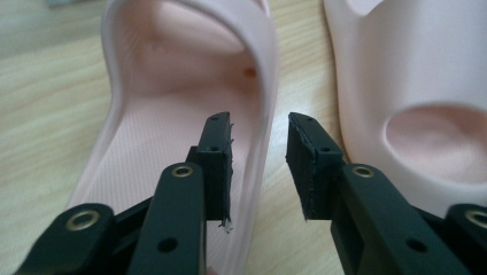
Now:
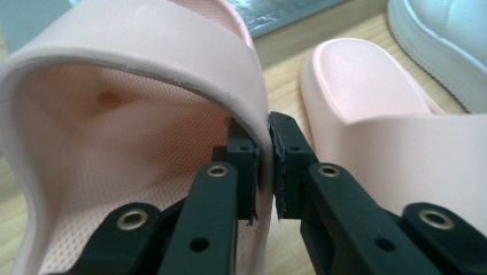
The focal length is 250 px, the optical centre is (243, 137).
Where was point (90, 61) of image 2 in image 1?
out of view
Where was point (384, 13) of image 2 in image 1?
out of view
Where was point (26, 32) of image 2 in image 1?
out of view
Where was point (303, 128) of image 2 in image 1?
[322, 34]
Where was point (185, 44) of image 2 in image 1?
out of view
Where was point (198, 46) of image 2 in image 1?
out of view
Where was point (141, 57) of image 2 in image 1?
out of view
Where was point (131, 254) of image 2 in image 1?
on the gripper
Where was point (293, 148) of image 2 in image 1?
on the gripper
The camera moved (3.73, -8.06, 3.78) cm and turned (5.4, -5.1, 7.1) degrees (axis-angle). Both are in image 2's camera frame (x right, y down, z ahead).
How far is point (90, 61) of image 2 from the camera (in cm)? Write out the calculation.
Same point in image 1: out of view, so can't triangulate
Estimated depth ≈ 7.3 cm
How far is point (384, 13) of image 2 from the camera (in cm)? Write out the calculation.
Same point in image 1: out of view, so can't triangulate
Estimated depth ≈ 30.6 cm
